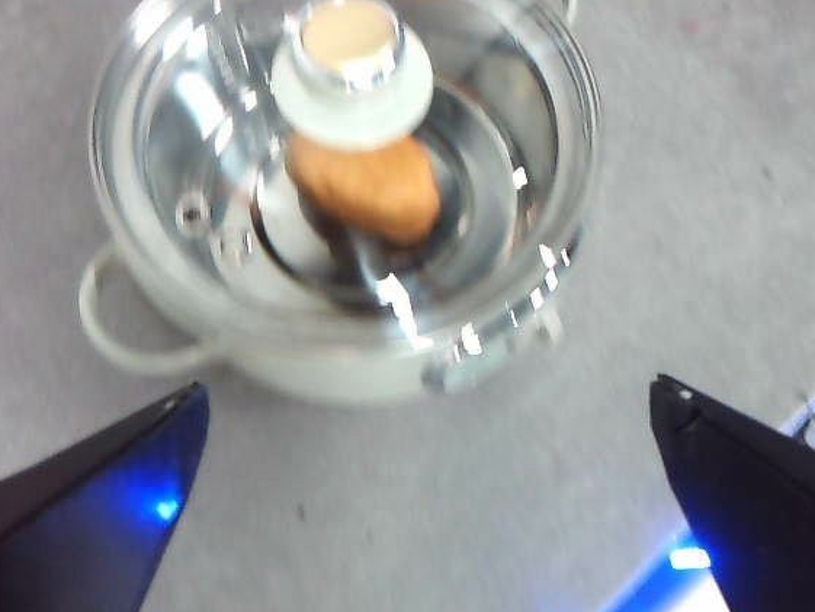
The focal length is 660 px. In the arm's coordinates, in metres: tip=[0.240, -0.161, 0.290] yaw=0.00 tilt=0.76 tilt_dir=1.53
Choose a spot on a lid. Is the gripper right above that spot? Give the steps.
Lid: pixel (343, 41)
Spot straight below the gripper: (418, 498)
Gap right in the image: about -0.032 m
Gap up in the image: about 0.161 m
Image right, in the arm's axes = (cos(yaw), sin(yaw)) = (cos(0.00), sin(0.00)) = (1.000, 0.000)
Image up, in the arm's axes = (-sin(yaw), cos(yaw)) = (0.000, 1.000)
Move = gap right * image right + gap up * image up = -0.032 * (1.000, 0.000) + 0.161 * (0.000, 1.000) = (-0.032, 0.161) m
Target = tip + move = (0.240, -0.161) + (-0.032, 0.161) = (0.208, 0.000) m
Distance to move = sqrt((-0.032)^2 + 0.161^2) = 0.164 m
Lined up (within 0.02 m)? 0.164 >= 0.02, so no
